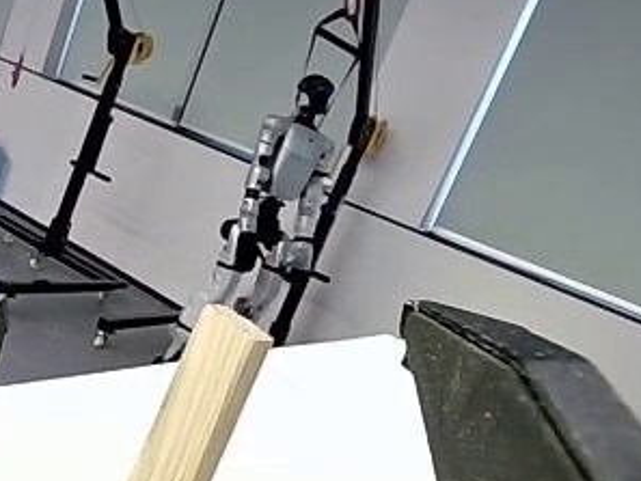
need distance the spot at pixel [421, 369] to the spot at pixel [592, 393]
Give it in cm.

I'd say 3 centimetres.

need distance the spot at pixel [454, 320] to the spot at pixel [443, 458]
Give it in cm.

I'd say 2 centimetres.

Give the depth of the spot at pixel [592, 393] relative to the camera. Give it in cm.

It's 7 centimetres away.

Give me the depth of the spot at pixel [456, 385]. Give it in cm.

9 centimetres or so.

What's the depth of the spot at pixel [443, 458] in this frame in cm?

It's roughly 9 centimetres from the lens.

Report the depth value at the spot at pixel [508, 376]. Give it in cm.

7 centimetres or so.

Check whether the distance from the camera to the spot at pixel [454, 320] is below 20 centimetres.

yep

